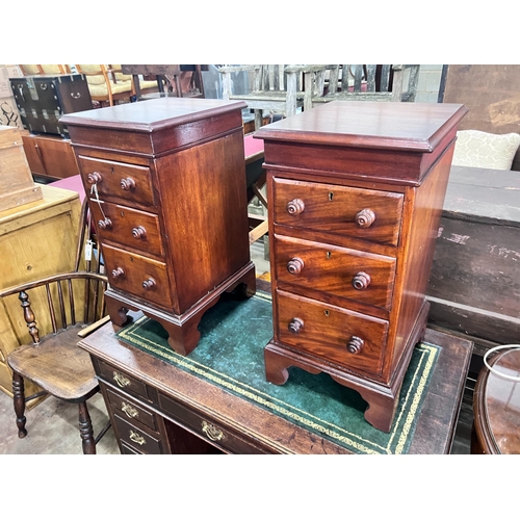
how far away is the point at <413, 432> from the camera in this shot
Roughly is fine.
Somewhere near 138 cm.
How far away does the mahogany bedside chest near <355, 238> sit from the point where this was shot? Roughly is fine.
123 cm or so.
Checking: how far is the wooden desk near <248, 415> from my camera right now? Roughly is fine.
It's roughly 146 cm from the lens.
How much more distant from the viewpoint is the point at <172, 202> than the point at <335, 186>? Roughly is fine.
28 cm.
Could you tell me how far apart the mahogany bedside chest near <355, 238> and the wooden desk near <248, 415> really are? Roughly is fine.
About 56 cm, straight-line.
How far into the scene is the point at <222, 233>, counting from the camera? Roughly is fine.
I'd estimate 172 cm.
For the log: distance between the point at <172, 202> and the point at <335, 186>? Roughly is fine.
It's about 48 cm.
